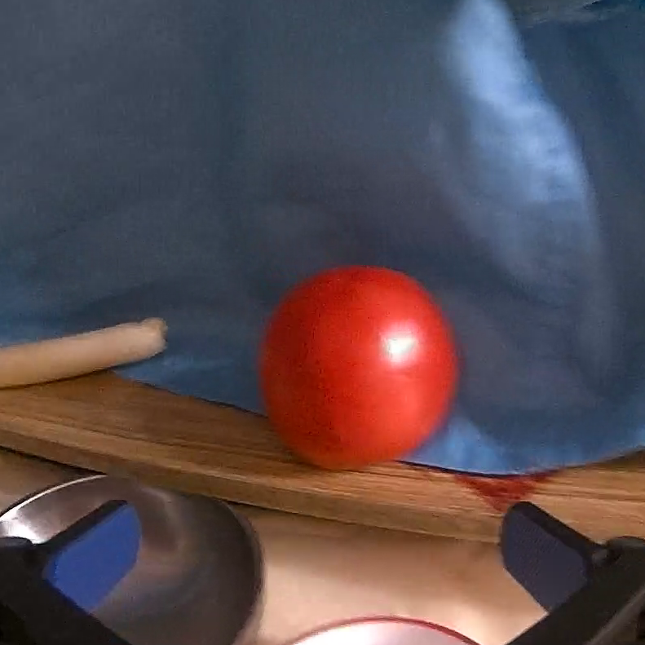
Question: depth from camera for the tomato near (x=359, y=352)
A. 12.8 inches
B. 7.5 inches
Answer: B

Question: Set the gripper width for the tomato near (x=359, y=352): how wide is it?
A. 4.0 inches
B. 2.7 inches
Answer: B

